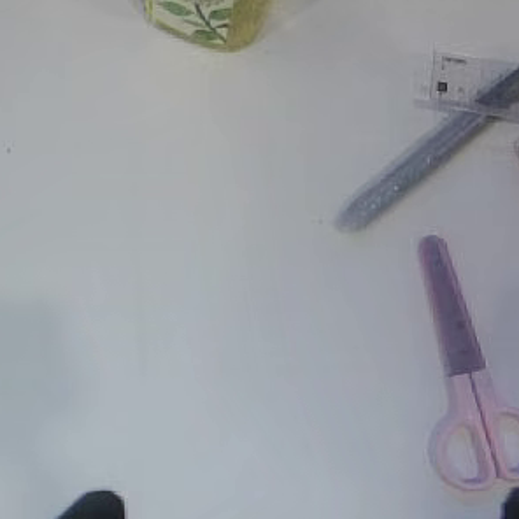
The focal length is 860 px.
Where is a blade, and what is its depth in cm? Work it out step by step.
Location: (462, 351)
Endpoints: (434, 236), (466, 373)
Span in pixels = √((466 − 434)² + (373 − 236)²) = 141 px
Real span ≈ 6.8 cm
Distance from the camera = focal length × real span / span in pixels = 860 × 6.8 / 141 = 41.5 cm
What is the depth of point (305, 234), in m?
0.414
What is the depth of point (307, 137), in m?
0.425
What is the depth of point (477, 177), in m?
0.433
